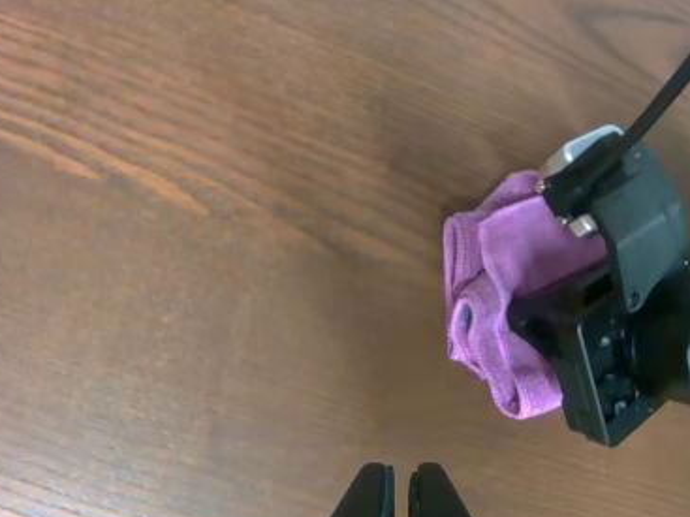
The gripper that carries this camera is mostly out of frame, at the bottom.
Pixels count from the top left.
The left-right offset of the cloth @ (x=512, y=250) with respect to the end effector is 6.5 centimetres right.
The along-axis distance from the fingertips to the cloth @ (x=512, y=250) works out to 24.9 centimetres.
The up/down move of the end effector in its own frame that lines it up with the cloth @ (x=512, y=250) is 6.8 centimetres down.
